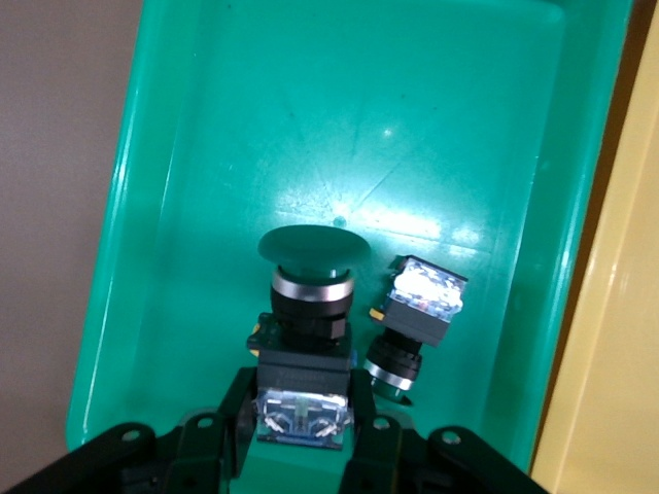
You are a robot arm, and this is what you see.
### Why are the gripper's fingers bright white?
They are black, not white.

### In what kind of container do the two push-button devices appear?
They appear in a shallow green plastic tray.

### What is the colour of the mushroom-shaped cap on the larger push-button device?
The mushroom-shaped cap is green.

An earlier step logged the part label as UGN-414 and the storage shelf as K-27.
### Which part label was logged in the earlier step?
The part label logged in the earlier step was UGN-414.

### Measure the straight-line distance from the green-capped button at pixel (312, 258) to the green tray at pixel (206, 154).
It's about 13.7 cm.

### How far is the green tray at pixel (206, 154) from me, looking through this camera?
23.7 cm from the camera.

